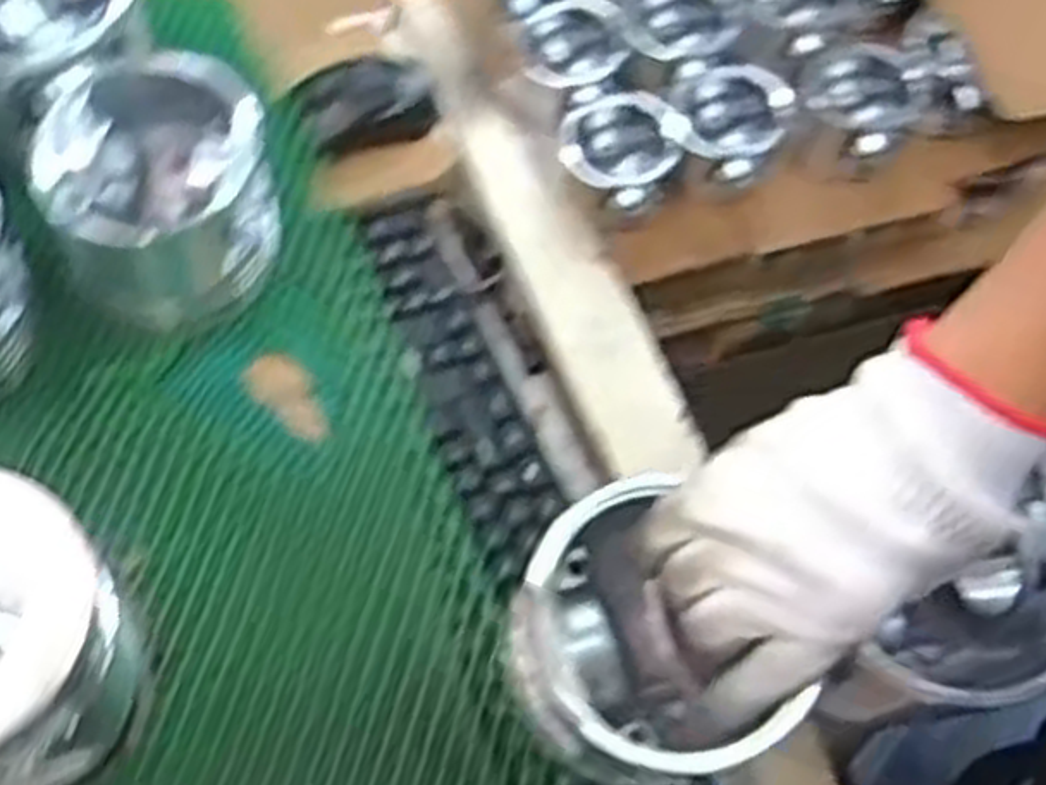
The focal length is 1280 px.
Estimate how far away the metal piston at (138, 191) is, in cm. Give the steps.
Edge pixels: (154, 51), (152, 331)
Real span: about 14.8 cm
Span in the image = sqrt((154 - 152)^2 + (331 - 51)^2) = 280 px
Depth = focal length * real span / span in the image = 1280 * 14.8 / 280 = 67.7 cm
